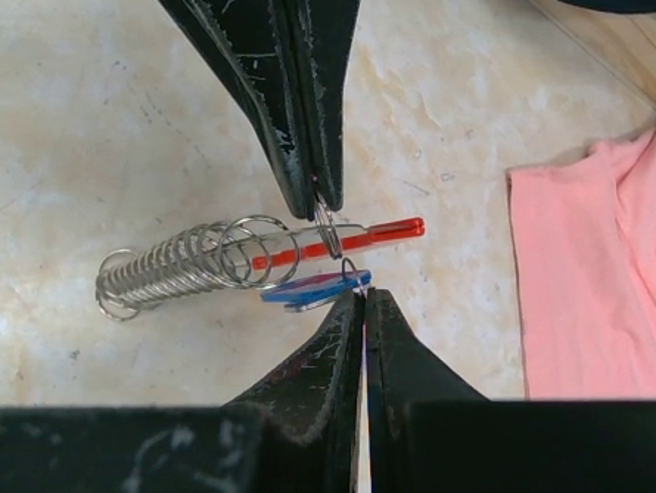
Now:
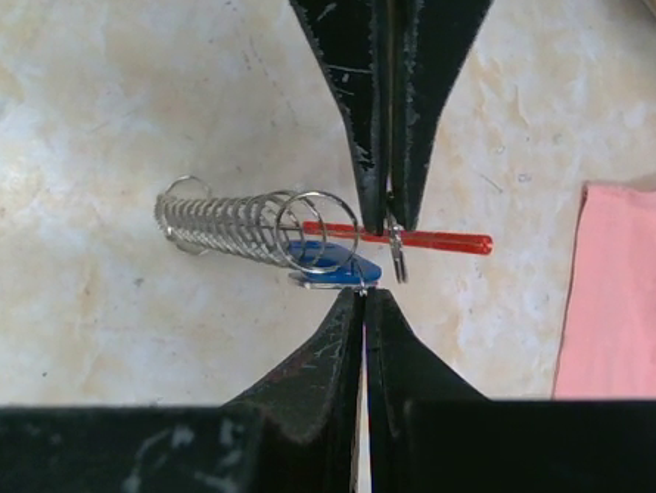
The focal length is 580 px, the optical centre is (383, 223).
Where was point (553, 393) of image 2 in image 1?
[525, 380]
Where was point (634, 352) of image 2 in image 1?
[594, 322]
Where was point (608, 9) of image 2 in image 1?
[489, 7]
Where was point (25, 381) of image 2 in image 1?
out of view
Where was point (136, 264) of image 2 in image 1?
[68, 338]
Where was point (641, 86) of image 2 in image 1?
[538, 71]
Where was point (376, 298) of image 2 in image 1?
on the gripper
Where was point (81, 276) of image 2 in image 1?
[11, 362]
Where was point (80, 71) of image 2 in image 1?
out of view
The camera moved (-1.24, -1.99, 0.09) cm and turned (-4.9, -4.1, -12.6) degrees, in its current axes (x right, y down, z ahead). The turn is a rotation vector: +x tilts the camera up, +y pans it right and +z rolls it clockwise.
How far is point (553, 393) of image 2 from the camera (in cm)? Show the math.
Same point in image 1: (525, 380)
Lens distortion: small
Corrected for the turn = (525, 380) rotated by (4.9, 4.1, 12.6) degrees = (533, 362)
Parallax in y = 362 - 393 = -31 px
Pixels from centre = 362 - 223 = 139 px
Depth = (focal length * move down - pixels from centre * move ahead) / parallax = (580 * (-1.99) - 139 * 0.09) / (-31) = (-1154.2 - 12.51) / (-31) = -1166.71 / (-31) = 37.6 cm
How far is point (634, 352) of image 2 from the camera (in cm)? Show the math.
Same point in image 1: (594, 322)
Lens distortion: small
Corrected for the turn = (594, 322) rotated by (4.9, 4.1, 12.6) degrees = (617, 323)
Parallax in y = 323 - 352 = -29 px
Pixels from centre = 323 - 223 = 100 px
Depth = (focal length * move down - pixels from centre * move ahead) / parallax = (580 * (-1.99) - 100 * 0.09) / (-29) = (-1154.2 - 9) / (-29) = -1163.2 / (-29) = 40.1 cm
